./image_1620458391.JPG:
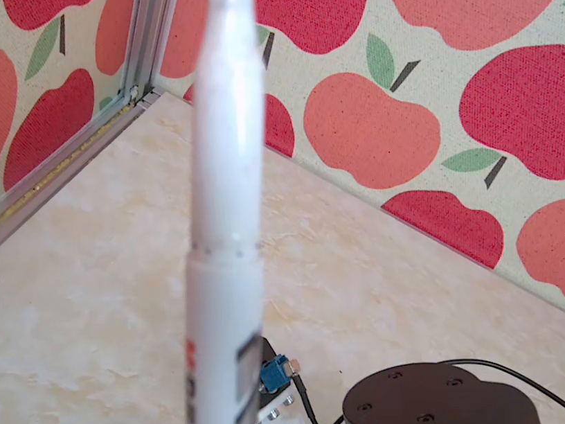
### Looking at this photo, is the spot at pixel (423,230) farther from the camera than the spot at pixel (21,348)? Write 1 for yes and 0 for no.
1

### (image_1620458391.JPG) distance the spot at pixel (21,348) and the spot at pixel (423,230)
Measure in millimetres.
Best guess: 585 mm.

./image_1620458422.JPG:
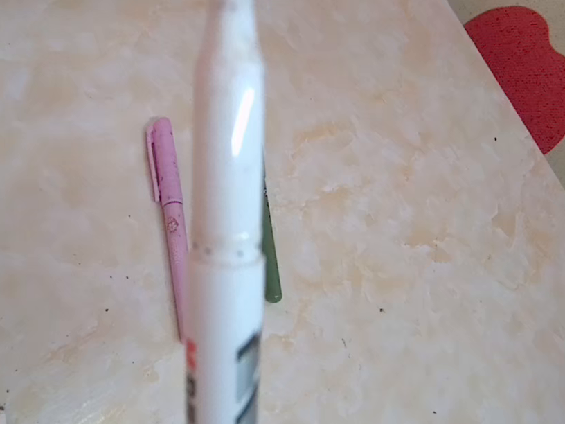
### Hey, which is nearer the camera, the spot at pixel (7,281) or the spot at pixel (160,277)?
It looks like the spot at pixel (7,281) is nearer.

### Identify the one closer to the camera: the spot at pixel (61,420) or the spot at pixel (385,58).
I'd say the spot at pixel (61,420).

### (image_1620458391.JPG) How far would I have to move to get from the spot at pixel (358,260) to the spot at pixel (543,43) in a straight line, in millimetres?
It comes to 307 mm.

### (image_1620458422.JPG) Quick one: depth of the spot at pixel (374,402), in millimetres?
Approximately 308 mm.

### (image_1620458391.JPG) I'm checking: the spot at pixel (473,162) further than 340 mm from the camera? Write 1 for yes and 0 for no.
1

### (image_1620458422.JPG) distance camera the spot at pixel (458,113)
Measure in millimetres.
Looks like 519 mm.

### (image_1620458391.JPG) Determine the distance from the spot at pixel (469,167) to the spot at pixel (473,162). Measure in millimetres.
Somewhere around 8 mm.

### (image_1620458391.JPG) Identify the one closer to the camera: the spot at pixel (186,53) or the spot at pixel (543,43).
It's the spot at pixel (543,43).

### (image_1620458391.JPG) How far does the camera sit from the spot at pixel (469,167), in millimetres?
Its depth is about 683 mm.

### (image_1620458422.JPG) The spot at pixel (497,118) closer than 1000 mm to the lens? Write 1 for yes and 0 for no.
1

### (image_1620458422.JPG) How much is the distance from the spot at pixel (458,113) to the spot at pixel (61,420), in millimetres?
Somewhere around 461 mm.

